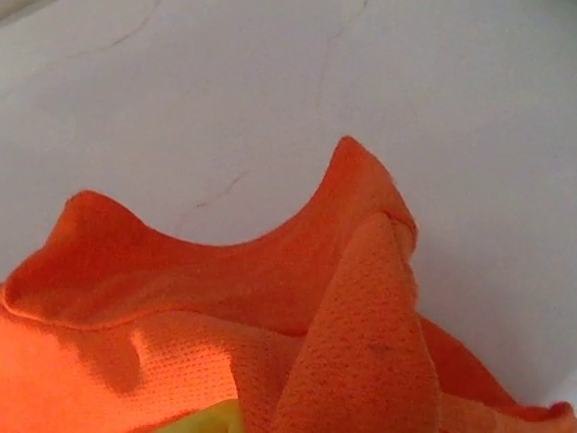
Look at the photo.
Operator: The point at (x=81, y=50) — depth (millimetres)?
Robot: Roughly 475 mm.
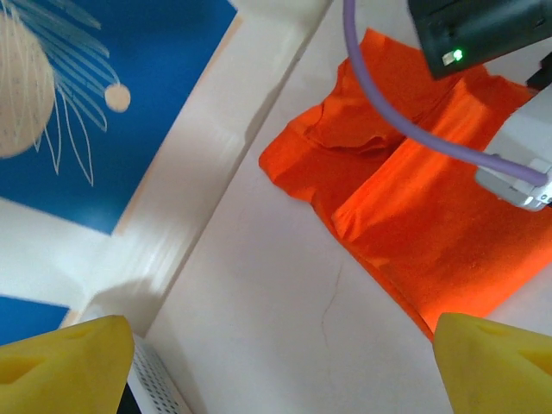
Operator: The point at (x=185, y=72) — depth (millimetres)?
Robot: Roughly 524 mm.
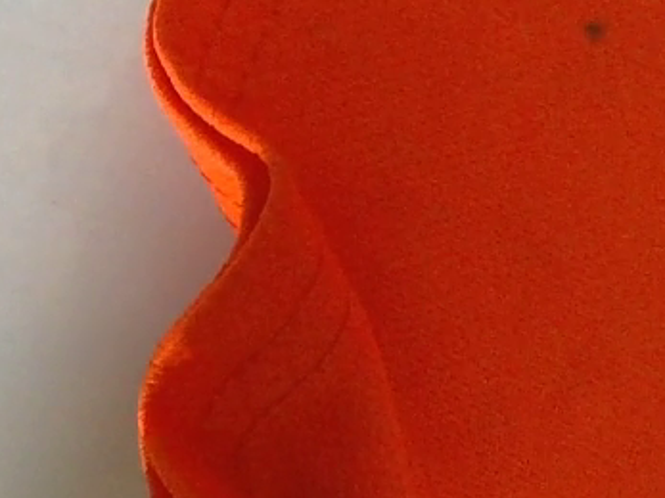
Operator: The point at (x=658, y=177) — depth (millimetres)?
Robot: Roughly 116 mm.
